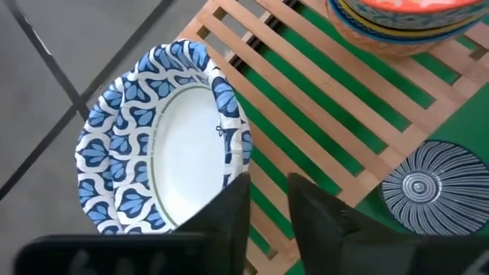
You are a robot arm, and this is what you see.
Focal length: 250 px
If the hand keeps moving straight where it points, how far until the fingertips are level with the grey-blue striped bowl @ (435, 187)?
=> 195 mm more.
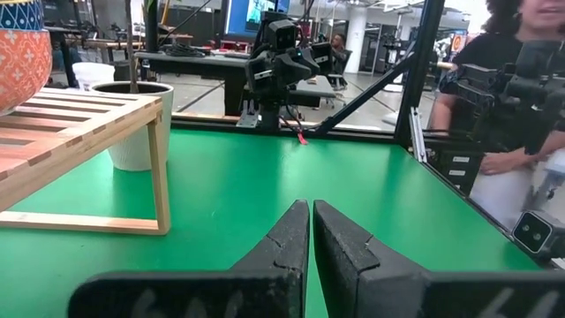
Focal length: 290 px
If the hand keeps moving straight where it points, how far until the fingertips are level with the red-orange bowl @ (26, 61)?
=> 98 mm more.
